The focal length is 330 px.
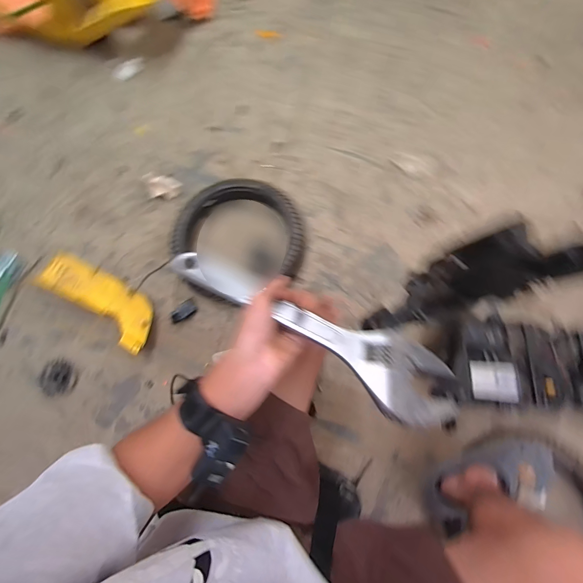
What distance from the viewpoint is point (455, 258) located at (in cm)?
37.6

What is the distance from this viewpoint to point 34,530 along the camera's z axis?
0.244 m

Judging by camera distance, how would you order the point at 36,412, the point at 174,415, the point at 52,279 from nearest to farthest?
the point at 174,415 → the point at 36,412 → the point at 52,279

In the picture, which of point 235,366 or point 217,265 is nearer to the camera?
point 235,366

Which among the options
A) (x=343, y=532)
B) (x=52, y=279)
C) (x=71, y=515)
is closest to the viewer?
(x=71, y=515)

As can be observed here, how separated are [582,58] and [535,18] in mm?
232

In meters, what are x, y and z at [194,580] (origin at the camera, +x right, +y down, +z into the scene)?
(-0.079, 0.235, 0.269)

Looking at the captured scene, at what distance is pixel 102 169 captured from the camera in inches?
39.97

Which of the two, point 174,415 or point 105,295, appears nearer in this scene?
point 174,415

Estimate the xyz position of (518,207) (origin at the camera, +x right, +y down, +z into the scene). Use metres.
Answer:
(0.667, -0.248, 0.973)

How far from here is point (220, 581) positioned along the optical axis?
0.291 meters

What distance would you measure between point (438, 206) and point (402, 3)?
0.862 meters

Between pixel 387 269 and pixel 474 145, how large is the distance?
53.1 centimetres

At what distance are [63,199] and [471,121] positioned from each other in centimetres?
128.5

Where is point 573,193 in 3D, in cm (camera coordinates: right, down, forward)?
(84.7, -29.4, 99.3)

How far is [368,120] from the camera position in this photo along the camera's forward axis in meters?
1.066

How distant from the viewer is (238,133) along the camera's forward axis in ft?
3.489

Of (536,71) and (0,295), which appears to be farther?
(536,71)

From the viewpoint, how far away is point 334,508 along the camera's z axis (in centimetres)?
59.3

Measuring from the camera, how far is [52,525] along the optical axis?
0.252 metres

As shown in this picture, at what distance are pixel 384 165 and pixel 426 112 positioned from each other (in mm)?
236

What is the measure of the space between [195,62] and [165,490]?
1.311 meters

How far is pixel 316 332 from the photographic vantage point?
377mm
